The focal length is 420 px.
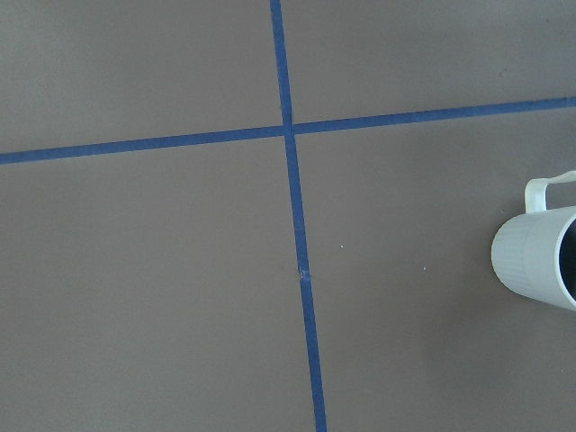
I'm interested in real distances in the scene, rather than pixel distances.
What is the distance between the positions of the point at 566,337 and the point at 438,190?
0.178 meters

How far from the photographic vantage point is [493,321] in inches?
14.98

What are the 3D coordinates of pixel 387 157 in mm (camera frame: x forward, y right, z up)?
(386, 91, 57)

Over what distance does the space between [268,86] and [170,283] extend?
200 mm

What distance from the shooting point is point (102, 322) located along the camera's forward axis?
37.3 cm

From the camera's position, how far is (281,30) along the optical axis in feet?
1.276

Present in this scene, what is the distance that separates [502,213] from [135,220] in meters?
0.336

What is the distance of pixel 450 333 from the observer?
379 mm

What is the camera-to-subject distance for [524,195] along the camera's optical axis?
0.387 metres

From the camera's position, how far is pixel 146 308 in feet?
1.229

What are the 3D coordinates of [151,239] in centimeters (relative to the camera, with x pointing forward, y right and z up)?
(37.8, -12.3, -1.9)

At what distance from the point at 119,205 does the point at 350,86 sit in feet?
0.780

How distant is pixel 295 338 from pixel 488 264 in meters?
0.189

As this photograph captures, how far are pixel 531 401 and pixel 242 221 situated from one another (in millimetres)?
309

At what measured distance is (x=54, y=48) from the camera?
384 mm

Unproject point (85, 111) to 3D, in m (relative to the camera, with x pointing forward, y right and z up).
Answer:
(0.382, -0.185, 0.098)

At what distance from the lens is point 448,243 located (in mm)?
383

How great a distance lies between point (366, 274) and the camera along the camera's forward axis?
380 millimetres
